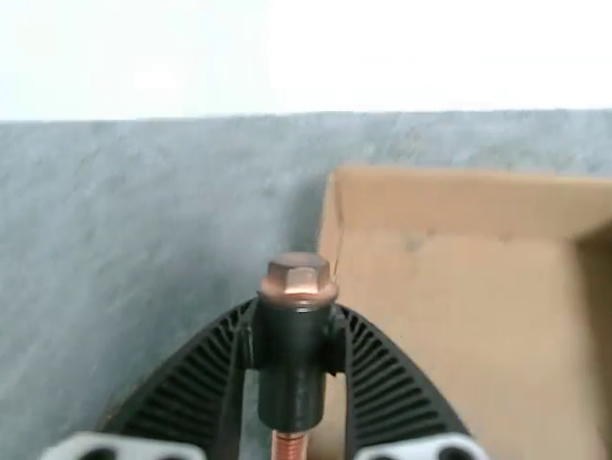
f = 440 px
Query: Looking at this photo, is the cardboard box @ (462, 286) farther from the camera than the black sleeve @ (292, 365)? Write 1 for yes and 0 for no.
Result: 1
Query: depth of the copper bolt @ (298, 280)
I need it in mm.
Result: It's 110 mm away.
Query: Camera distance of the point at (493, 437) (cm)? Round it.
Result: The camera is 20 cm from the point at (493, 437).
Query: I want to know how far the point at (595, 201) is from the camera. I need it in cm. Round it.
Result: The depth is 22 cm.
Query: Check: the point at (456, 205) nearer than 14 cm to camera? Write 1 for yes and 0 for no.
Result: 0
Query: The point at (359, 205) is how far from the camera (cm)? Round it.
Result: It's about 25 cm away.
